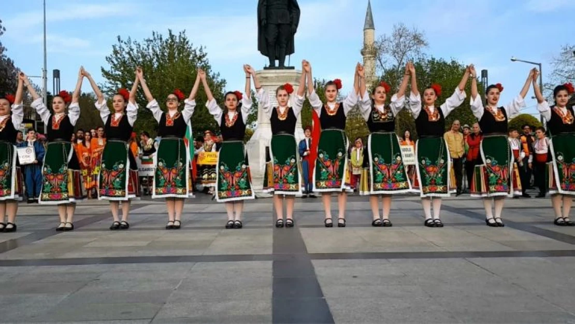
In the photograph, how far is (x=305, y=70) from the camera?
24.1 ft

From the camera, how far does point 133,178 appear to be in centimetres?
790

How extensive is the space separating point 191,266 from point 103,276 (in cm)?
78

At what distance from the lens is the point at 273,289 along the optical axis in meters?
4.02

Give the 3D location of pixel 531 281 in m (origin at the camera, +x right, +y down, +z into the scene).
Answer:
(1.93, 0.95, 4.16)

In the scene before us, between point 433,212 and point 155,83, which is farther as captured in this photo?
point 155,83

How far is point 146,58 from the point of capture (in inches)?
1561

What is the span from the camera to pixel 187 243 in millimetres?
6262

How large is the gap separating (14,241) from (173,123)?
2578 mm

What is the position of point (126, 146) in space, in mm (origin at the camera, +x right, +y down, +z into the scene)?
(-2372, -229, 7750)

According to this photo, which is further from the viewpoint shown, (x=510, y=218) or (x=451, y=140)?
(x=451, y=140)

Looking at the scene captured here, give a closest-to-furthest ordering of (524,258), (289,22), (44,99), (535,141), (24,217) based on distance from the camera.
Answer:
(524,258) → (24,217) → (535,141) → (289,22) → (44,99)

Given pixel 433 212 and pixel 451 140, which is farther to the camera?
pixel 451 140

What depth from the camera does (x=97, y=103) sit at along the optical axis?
7.66 meters

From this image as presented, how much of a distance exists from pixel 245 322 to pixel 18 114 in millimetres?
6101

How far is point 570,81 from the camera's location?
91.0 ft

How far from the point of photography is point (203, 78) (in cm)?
764

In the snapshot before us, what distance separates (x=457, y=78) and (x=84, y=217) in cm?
4004

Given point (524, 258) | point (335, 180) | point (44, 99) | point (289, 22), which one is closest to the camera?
point (524, 258)

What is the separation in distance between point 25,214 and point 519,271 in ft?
30.5

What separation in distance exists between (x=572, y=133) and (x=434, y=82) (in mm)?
36990

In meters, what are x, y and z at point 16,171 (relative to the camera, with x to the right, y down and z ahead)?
(-4.05, 0.15, 7.84)

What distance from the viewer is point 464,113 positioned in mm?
43250
